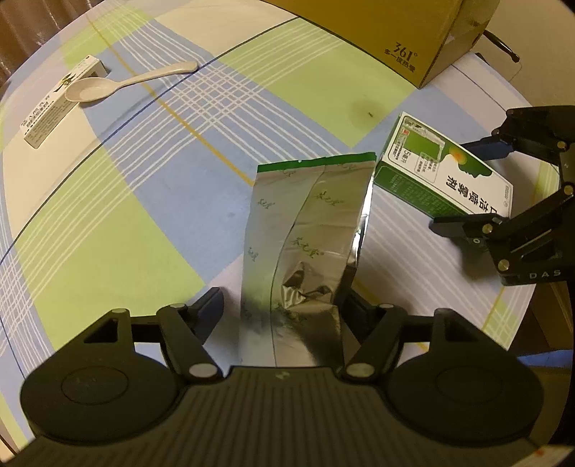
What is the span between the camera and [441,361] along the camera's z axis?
5.6cm

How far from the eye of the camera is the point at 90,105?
0.214 metres

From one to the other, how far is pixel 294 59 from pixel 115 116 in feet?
0.611

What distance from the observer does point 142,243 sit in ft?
0.569

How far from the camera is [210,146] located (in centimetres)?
19.7

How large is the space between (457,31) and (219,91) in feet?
0.763

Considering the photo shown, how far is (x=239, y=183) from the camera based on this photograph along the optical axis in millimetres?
187

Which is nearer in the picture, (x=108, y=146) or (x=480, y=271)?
(x=480, y=271)

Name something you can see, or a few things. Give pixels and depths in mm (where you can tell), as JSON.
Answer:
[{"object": "white spoon", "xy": [125, 81], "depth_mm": 220}, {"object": "green-and-white spray box", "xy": [442, 179], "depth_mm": 156}, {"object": "silver foil pouch", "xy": [308, 230], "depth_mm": 116}, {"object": "cardboard box", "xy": [388, 28], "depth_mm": 189}, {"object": "small white carton", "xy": [58, 104]}]

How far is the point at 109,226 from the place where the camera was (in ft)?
0.580

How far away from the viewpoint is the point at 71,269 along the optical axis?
165 mm

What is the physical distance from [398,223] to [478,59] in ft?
1.079

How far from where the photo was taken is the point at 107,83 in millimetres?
215

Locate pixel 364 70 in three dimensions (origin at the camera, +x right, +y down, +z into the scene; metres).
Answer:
(0.082, -0.159, 0.227)

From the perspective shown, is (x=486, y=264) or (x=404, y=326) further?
(x=486, y=264)

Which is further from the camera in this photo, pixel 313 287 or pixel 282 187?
pixel 282 187

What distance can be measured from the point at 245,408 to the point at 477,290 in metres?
0.195

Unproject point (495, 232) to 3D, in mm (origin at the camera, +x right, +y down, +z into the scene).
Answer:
(123, 2, 120)
